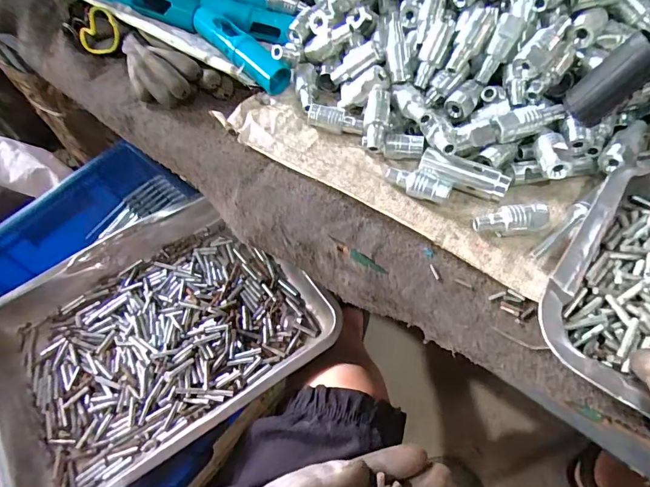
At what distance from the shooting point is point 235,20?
17.23 inches

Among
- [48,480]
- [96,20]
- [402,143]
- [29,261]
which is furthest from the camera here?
[29,261]

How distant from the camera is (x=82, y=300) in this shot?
19.84 inches

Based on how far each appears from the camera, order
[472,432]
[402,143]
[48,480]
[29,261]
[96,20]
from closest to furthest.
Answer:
[402,143]
[48,480]
[96,20]
[29,261]
[472,432]

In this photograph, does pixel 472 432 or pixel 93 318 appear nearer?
pixel 93 318

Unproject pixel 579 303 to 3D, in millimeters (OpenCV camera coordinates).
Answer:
(168, 39, 276)

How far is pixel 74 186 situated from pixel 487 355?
0.625m

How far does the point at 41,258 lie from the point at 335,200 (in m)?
0.565

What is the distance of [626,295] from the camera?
0.272 metres

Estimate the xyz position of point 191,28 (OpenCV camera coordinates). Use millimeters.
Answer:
(-143, -230, 446)

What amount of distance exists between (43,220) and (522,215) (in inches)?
25.41

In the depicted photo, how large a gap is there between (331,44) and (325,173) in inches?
5.18

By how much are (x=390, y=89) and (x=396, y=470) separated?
297 millimetres

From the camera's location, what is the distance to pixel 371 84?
35.7 centimetres

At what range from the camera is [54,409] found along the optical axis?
1.438 feet

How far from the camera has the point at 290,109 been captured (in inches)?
15.70

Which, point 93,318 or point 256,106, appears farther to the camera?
point 93,318

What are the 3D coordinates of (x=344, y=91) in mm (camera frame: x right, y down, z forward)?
(18, -143, 392)

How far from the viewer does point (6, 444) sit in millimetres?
413

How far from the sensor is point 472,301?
29.7cm

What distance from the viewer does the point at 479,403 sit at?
32.71 inches

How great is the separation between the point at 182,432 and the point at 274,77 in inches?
14.11

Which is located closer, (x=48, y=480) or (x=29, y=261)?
(x=48, y=480)
